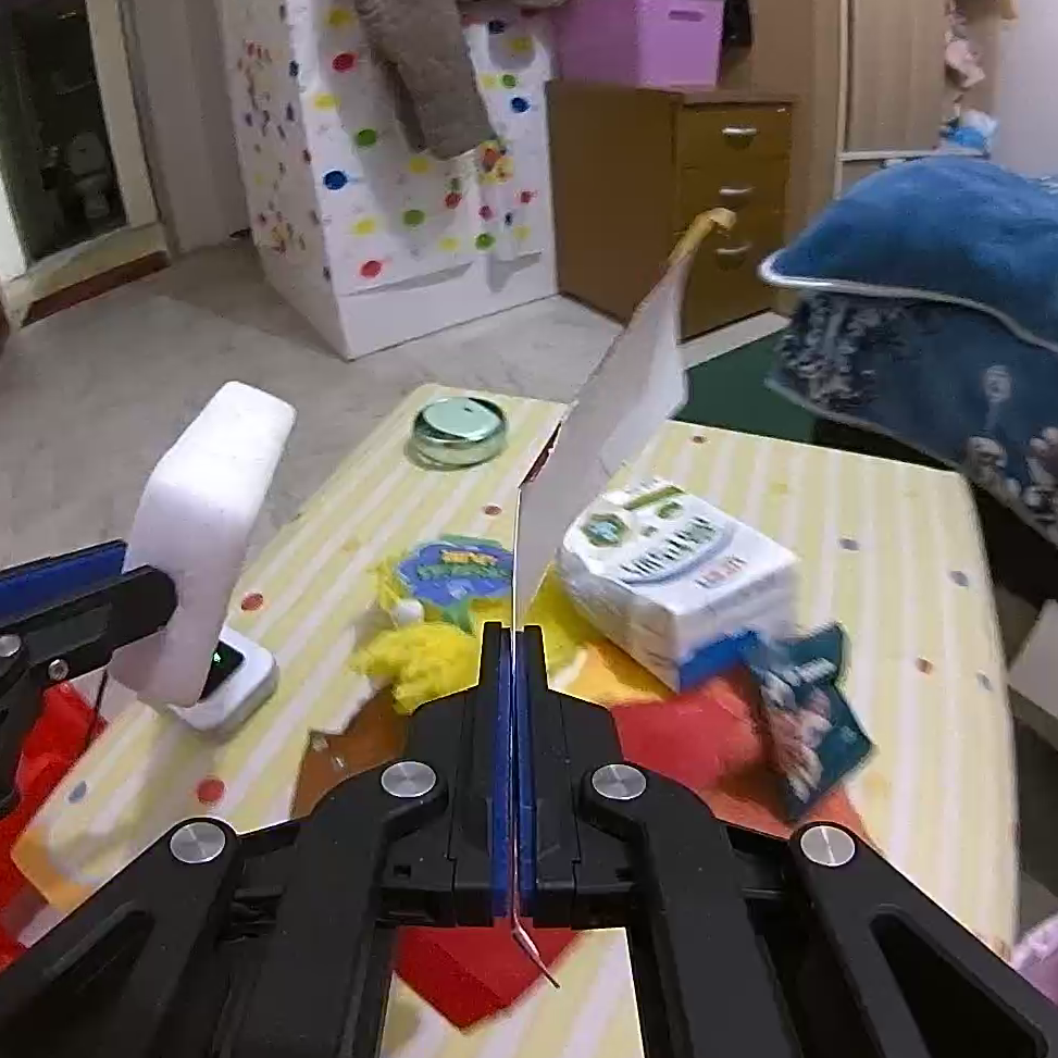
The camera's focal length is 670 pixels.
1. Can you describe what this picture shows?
A black gripper holds a thin, flat item above a cluttered striped surface, while another gripper arm on the left holds a white object and furniture stands in the background.
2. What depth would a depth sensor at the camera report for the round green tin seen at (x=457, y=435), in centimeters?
Around 47.1 cm
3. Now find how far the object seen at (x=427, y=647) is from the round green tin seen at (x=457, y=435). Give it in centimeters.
Around 24.1 cm
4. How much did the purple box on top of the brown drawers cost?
The photo doesn't show what the purple box cost, so I can't tell.
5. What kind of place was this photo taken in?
It was taken indoors, in what looks like a room in a home.
